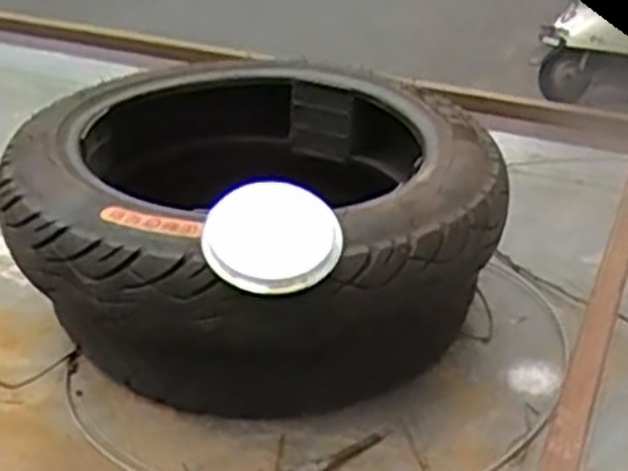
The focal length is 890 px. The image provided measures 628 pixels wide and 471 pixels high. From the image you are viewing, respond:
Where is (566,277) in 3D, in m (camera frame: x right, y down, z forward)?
(0.217, 0.036, 0.766)

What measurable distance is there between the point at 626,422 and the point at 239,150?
15.14 inches

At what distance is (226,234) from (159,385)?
0.491 ft

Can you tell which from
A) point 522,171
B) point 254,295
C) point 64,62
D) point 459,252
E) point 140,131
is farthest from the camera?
point 64,62

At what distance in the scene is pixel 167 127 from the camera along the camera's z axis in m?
0.747

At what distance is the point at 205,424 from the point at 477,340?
0.221 metres

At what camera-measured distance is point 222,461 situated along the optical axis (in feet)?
1.900

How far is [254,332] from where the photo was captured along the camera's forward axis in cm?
53.9

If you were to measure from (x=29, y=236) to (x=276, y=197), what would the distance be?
0.524ft

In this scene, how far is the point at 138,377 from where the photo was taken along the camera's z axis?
1.983 ft

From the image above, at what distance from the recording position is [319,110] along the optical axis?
75.8 centimetres

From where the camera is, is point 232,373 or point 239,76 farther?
point 239,76

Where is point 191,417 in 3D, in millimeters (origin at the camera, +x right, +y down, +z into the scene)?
(-86, 127, 620)

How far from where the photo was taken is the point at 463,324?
2.289ft

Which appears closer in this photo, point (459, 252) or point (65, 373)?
point (459, 252)

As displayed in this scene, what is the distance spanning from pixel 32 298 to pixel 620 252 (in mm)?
457

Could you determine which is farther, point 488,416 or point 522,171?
point 522,171

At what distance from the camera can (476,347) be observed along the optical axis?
26.95 inches

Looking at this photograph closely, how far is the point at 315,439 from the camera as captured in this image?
1.965 ft

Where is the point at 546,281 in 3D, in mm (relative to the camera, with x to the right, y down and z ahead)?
(199, 39, 761)

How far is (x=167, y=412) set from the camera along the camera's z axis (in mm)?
620

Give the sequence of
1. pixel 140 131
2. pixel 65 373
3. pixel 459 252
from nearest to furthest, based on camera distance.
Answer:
pixel 459 252
pixel 65 373
pixel 140 131

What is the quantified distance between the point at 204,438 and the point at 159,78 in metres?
0.296
